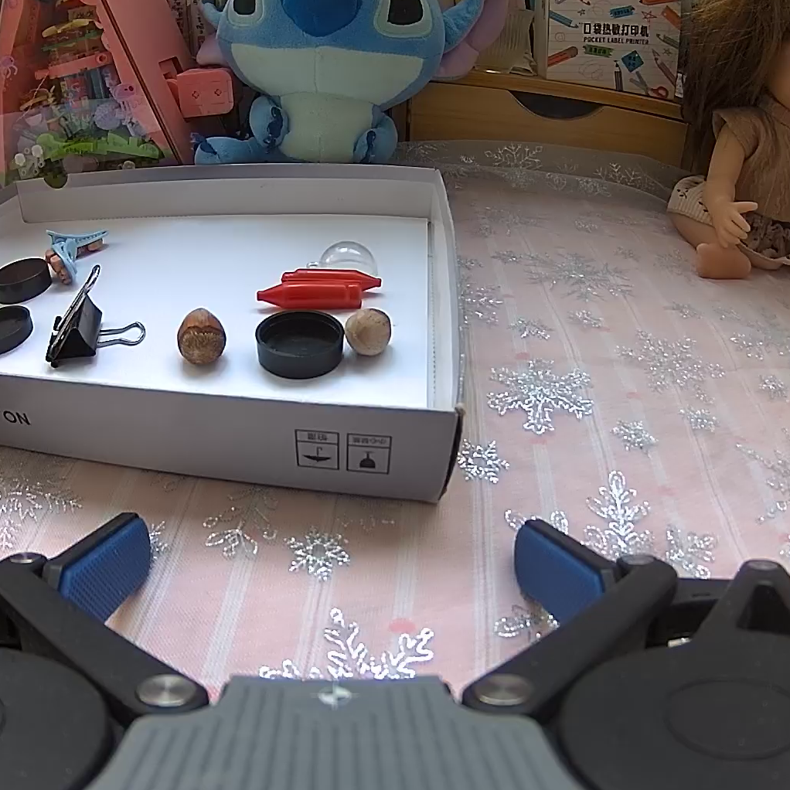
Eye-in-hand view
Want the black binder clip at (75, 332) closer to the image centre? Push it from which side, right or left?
Left
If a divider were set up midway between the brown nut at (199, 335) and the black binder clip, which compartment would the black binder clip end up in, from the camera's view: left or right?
Left
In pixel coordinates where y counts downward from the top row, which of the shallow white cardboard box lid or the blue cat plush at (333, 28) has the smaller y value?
The blue cat plush
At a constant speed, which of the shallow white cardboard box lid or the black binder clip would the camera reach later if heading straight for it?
The shallow white cardboard box lid
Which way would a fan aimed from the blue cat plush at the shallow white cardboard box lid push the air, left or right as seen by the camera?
Left
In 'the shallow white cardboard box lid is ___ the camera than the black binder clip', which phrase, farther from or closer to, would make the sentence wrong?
Closer to
